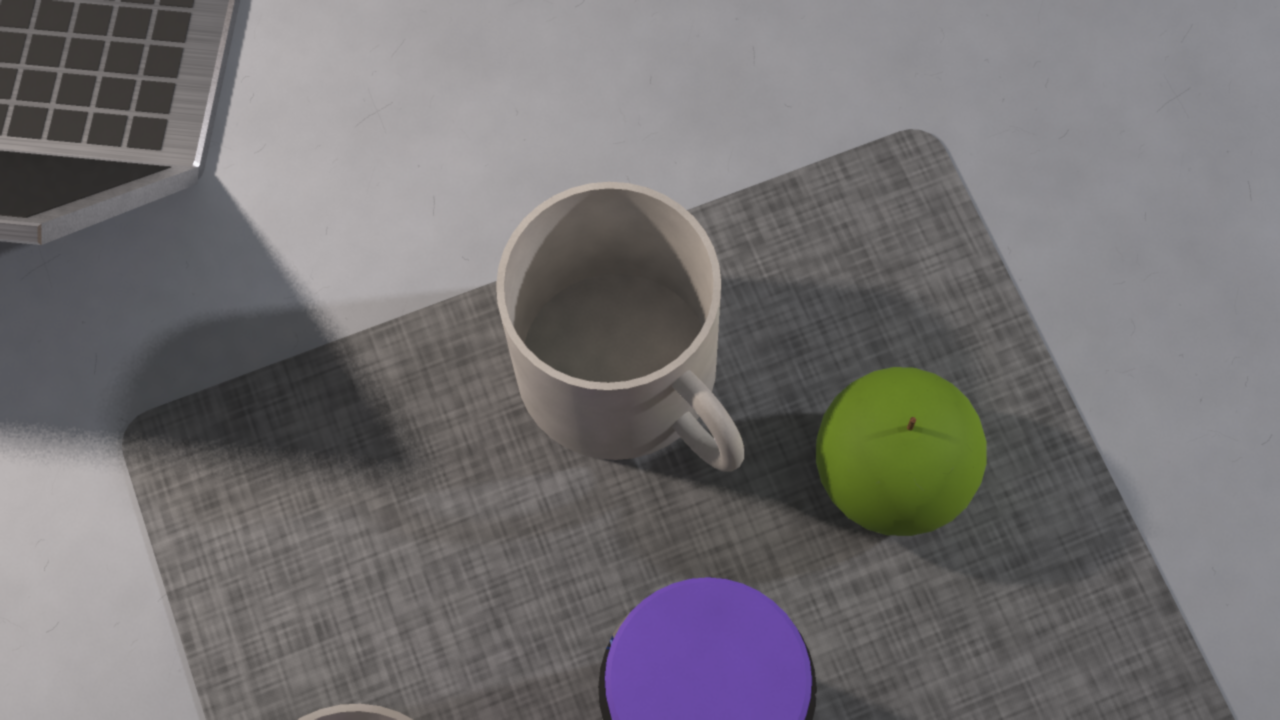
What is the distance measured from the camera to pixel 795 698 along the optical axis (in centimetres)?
63.5

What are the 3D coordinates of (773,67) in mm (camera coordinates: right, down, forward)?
(64, -139, 870)

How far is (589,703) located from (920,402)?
0.613 ft

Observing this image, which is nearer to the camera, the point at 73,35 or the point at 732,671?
the point at 732,671

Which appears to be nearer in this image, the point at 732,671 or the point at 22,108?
the point at 732,671

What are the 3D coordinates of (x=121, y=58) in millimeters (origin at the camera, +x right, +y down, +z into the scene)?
(-245, -142, 864)

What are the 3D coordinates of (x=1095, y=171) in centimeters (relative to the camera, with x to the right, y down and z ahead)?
(21.1, -8.7, 84.8)

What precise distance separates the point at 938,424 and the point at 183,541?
32.8 centimetres

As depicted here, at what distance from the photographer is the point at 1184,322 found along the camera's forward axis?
2.697 ft

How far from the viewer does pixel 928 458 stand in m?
0.735

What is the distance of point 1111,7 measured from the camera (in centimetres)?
87.8

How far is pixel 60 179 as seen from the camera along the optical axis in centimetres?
77.0

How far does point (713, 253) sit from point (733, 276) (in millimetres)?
99

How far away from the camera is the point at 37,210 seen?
690 mm

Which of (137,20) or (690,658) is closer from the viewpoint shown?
(690,658)

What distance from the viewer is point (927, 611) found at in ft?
2.552

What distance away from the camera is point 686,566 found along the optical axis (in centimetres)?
78.7

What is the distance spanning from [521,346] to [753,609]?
0.488 ft

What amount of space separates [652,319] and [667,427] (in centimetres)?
6.3

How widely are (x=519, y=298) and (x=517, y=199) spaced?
0.084 meters

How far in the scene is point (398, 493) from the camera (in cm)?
80.0
